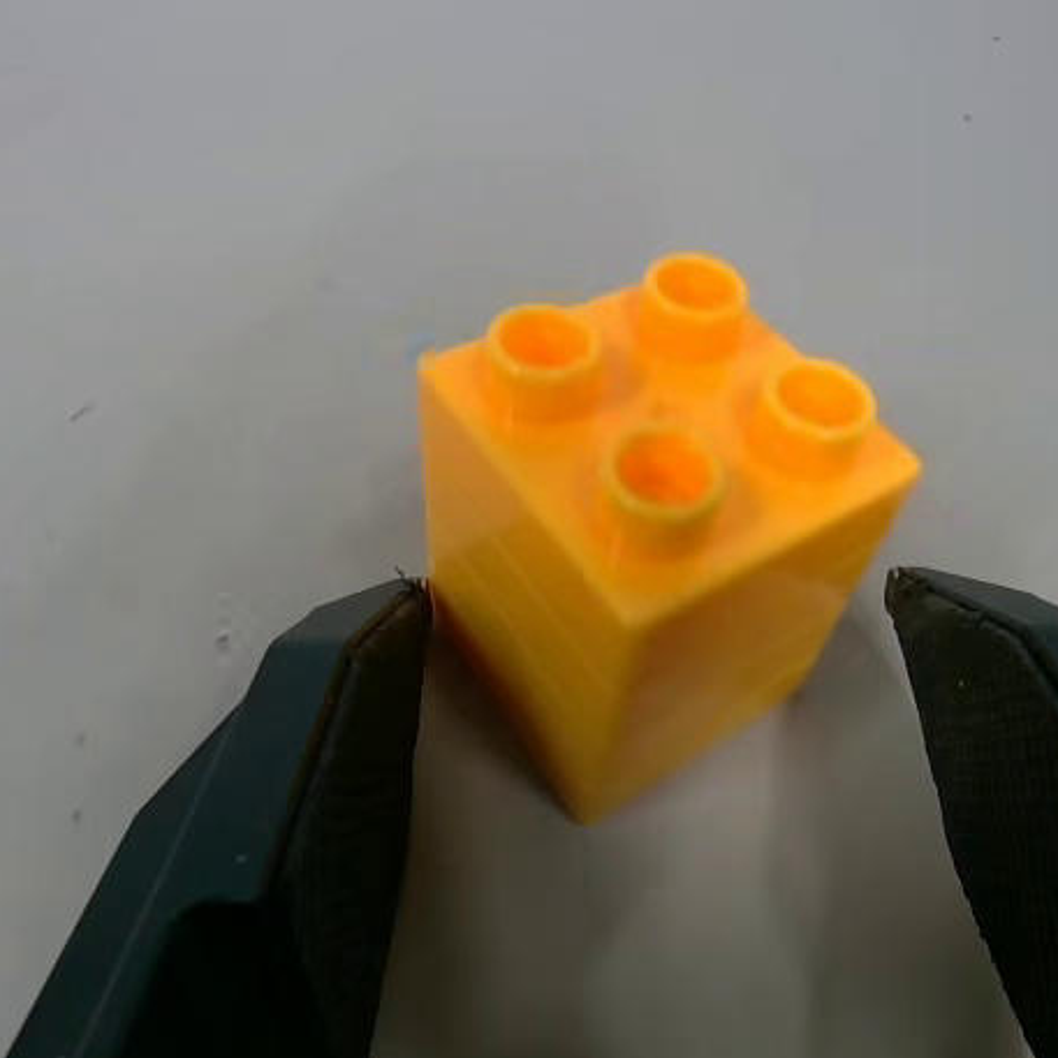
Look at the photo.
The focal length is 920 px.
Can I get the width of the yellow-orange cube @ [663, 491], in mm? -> Close to 48 mm.
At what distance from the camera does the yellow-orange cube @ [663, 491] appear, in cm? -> It's roughly 7.5 cm from the lens.
